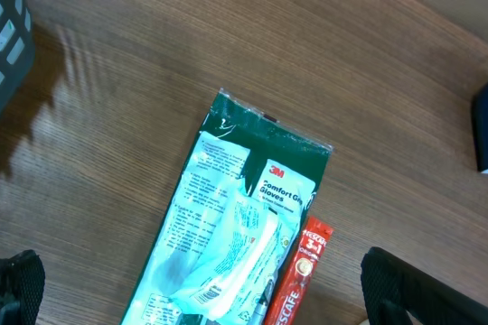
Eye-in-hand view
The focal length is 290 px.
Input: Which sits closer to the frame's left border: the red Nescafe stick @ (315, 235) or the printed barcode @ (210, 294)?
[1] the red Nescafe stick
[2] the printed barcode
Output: 2
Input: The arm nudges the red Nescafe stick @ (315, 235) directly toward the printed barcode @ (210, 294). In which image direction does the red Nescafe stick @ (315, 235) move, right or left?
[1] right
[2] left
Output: 2
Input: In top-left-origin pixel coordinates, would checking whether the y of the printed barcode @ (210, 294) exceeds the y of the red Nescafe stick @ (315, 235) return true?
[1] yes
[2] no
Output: 1
